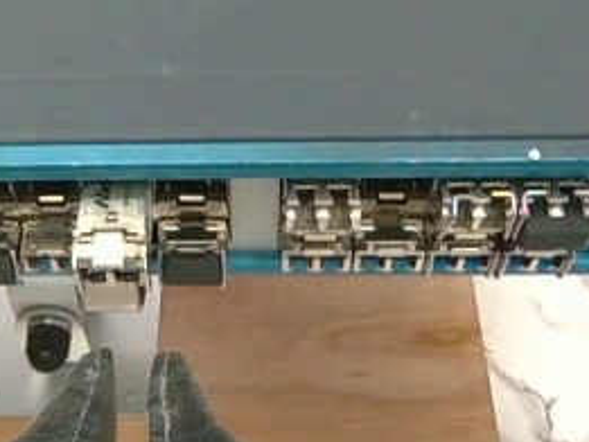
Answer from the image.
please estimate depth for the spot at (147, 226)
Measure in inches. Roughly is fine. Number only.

7

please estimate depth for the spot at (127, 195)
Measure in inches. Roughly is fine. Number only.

7

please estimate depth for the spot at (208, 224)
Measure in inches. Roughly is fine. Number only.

7

